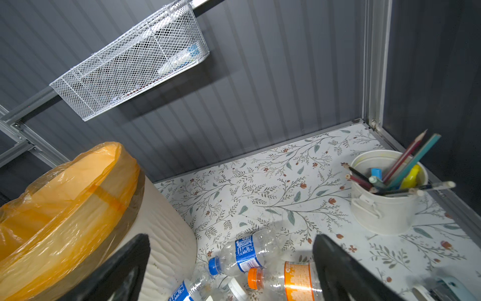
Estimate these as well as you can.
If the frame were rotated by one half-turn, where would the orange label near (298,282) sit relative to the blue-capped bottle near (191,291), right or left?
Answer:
left
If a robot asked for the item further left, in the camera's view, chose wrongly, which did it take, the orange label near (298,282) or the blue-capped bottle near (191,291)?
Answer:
the orange label
